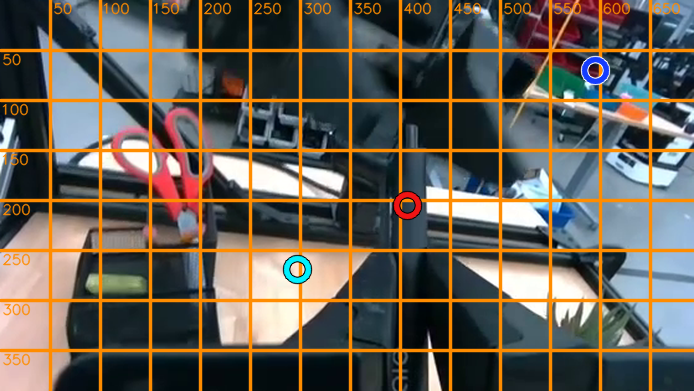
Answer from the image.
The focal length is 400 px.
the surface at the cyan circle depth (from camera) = 0.47 meters
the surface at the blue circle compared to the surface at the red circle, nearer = The surface at the red circle
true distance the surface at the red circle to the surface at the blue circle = 4.67 meters
